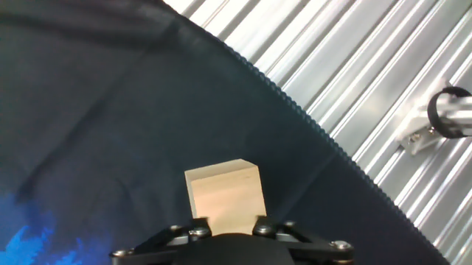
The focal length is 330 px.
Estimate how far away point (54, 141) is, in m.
0.303
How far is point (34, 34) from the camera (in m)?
0.294
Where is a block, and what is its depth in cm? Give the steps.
Location: (223, 184)
Edges: (191, 206), (261, 193)
Apparent size = √((261 - 191)² + (206 - 193)²) = 71 px
True size ≈ 6.2 cm
Distance = focal length × true size / apparent size = 330 × 6.2 / 71 = 28.8 cm
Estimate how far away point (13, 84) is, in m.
0.292
